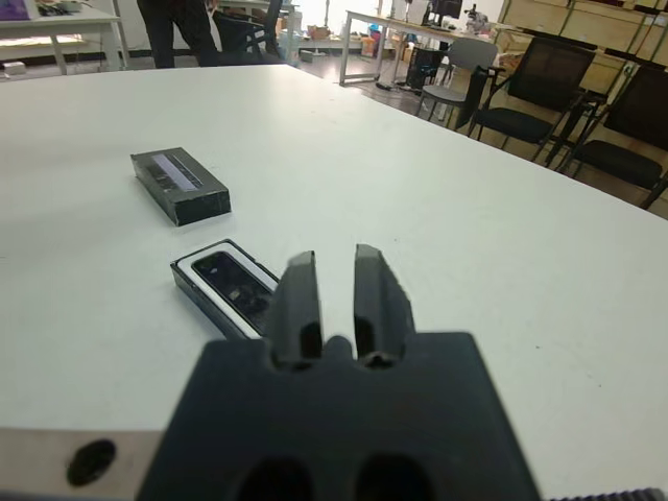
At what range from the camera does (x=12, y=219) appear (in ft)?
0.875

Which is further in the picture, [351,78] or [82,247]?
[351,78]

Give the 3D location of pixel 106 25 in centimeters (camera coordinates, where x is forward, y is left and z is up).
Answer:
(114.9, 91.7, 93.3)

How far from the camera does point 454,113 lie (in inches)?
95.29

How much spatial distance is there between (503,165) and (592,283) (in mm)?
281

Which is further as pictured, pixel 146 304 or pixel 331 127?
pixel 331 127

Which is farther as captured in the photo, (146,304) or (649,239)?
(649,239)

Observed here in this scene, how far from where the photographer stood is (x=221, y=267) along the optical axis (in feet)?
0.750

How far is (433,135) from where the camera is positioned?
0.587 metres

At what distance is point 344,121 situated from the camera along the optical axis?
1.901 feet

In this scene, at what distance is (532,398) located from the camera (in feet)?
0.685

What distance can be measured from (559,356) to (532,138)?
2.120m

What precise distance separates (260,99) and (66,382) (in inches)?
23.21

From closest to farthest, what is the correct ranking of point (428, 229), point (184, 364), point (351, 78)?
point (184, 364) < point (428, 229) < point (351, 78)

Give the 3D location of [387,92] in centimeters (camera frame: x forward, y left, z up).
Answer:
(343.2, -47.2, 194.5)

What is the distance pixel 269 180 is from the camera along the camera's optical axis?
14.94 inches

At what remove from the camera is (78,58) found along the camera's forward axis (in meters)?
2.761

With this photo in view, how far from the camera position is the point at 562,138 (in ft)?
6.522

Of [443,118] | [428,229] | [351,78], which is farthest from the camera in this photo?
[351,78]

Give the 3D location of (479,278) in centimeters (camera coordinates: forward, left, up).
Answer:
(29.4, -12.8, -1.0)

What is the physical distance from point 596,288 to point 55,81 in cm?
90.2

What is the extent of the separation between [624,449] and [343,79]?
152.37 inches

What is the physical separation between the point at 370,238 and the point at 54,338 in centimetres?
25.5
